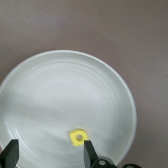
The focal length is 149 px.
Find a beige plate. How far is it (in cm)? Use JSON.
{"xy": [33, 77], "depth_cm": 21.5}
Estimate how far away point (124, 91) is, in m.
0.20
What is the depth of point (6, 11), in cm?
21.0
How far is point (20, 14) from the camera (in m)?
0.21
